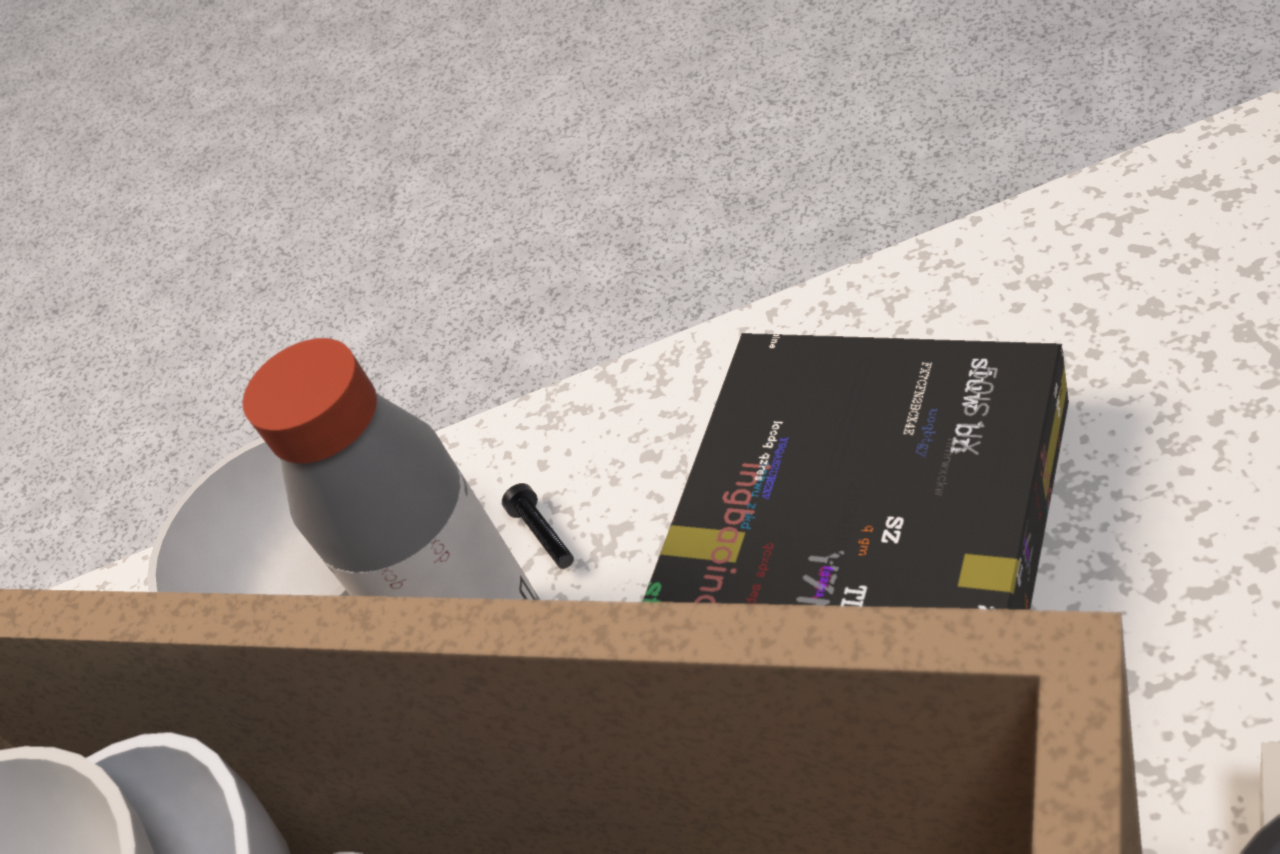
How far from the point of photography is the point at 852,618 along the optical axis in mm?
258

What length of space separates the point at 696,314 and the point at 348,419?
132.6 centimetres

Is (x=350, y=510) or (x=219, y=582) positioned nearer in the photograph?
(x=350, y=510)

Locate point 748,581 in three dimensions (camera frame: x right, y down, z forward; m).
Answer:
(0.030, 0.042, 0.384)

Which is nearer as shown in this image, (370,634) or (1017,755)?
(1017,755)

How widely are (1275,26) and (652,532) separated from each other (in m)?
1.535

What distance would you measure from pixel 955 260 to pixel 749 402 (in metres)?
0.104

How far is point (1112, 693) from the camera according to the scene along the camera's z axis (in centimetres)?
23.4

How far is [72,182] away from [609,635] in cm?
227.4

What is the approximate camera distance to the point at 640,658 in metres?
0.266

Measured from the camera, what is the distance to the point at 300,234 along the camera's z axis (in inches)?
78.98

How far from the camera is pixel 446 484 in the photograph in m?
0.367

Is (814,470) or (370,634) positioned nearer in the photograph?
(370,634)

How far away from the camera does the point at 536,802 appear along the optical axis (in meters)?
0.332

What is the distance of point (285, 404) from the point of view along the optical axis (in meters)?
0.340

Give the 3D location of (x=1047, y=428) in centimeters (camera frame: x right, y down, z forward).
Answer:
(11.4, 0.0, 39.2)

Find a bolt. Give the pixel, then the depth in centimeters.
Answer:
(526,509), 45.4 centimeters

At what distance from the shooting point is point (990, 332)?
17.88 inches
